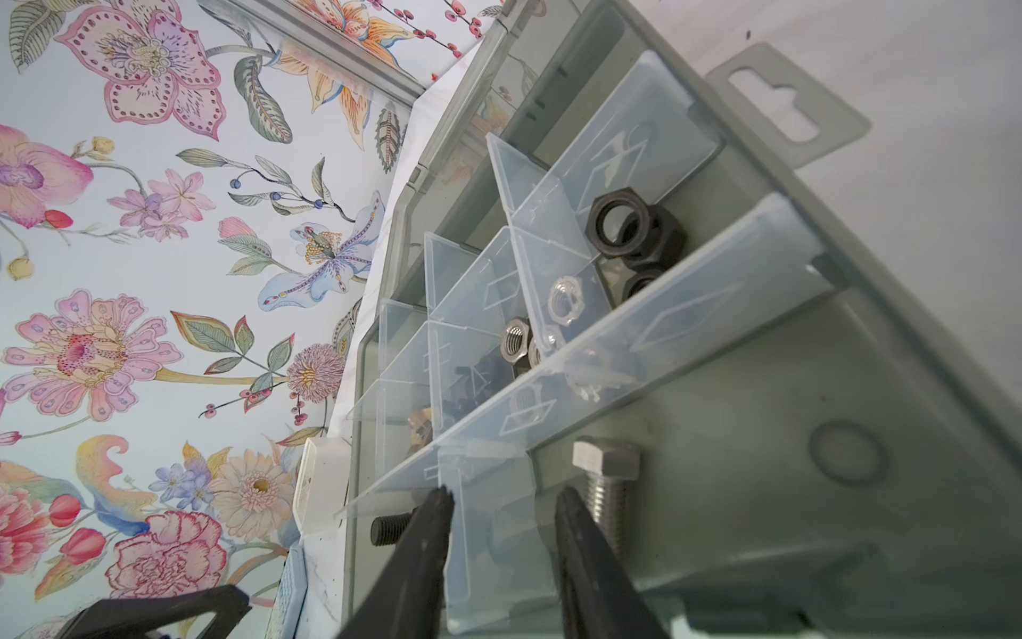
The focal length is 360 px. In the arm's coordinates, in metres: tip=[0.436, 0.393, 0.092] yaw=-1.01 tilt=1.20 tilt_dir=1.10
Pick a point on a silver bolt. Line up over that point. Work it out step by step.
Silver bolt: pixel (607, 486)
Going straight down, the gripper lands at: (650, 499)
Offset right in the image ≈ -0.008 m
Offset up in the image ≈ 0.005 m
Image right, in the arm's axes = (cos(yaw), sin(yaw)) = (cos(-1.01), sin(-1.01)) = (0.532, -0.847)
Image up, in the arm's axes = (-sin(yaw), cos(yaw)) = (0.847, 0.532)
Move = offset right * image right + offset up * image up = -0.008 * (0.532, -0.847) + 0.005 * (0.847, 0.532) = (0.000, 0.009) m
New position = tip + move = (0.436, 0.393) + (0.000, 0.009) = (0.436, 0.402) m
Distance to move = sqrt(0.000^2 + 0.009^2) = 0.009 m
Lined up to begin with (within 0.02 m)? 0.009 < 0.02, so yes
